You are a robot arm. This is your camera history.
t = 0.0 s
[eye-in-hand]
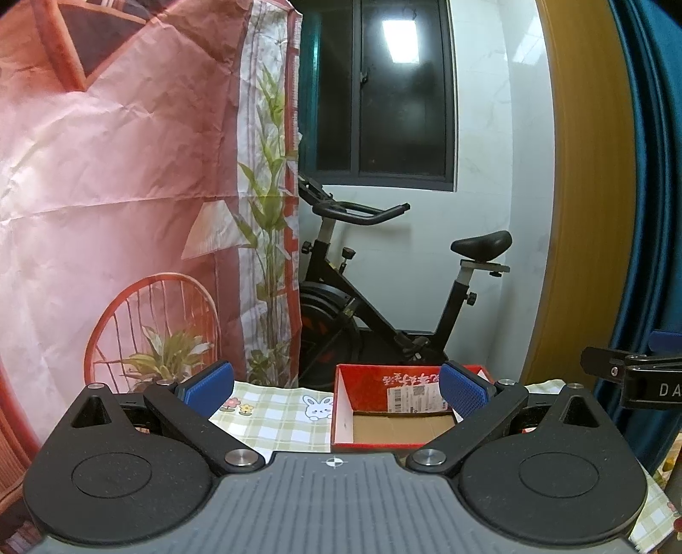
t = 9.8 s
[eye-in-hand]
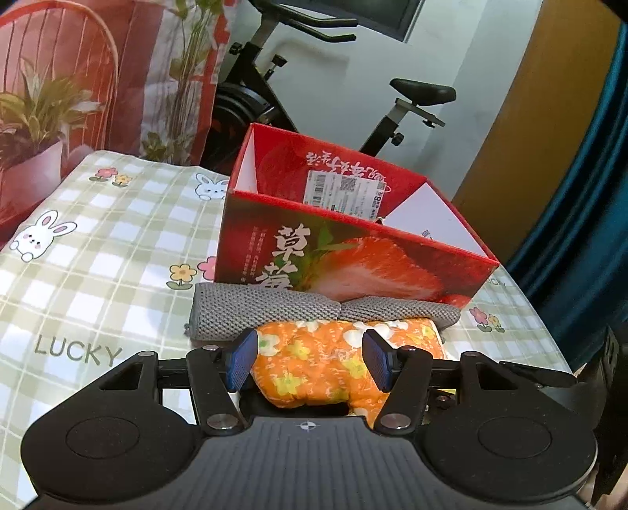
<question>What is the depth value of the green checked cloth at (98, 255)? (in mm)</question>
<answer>About 273 millimeters.</answer>
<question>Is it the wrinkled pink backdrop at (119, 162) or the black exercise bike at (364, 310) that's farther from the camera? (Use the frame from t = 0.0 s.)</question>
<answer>The black exercise bike.</answer>
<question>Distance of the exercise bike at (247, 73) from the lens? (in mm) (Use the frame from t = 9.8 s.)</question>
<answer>About 931 millimeters.</answer>
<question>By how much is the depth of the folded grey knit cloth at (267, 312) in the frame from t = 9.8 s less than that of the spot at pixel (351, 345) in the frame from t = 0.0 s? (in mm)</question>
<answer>1118 millimeters.</answer>
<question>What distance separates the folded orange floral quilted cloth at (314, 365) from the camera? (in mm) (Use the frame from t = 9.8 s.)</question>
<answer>About 204 millimeters.</answer>
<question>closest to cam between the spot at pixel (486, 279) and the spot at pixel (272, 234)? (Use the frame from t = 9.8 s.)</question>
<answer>The spot at pixel (272, 234).</answer>
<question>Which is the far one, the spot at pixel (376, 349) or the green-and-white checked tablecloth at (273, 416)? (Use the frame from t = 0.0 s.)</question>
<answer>The spot at pixel (376, 349).</answer>
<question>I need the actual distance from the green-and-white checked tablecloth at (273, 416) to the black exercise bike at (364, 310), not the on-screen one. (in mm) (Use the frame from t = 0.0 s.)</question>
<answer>About 761 millimeters.</answer>
